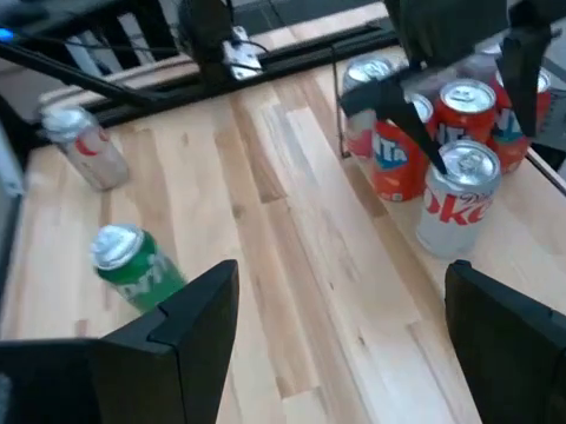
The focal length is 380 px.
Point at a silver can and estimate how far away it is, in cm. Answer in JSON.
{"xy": [460, 197], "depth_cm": 34.7}
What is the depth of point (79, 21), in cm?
89.1
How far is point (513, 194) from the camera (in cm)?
46.5
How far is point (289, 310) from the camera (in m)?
0.455
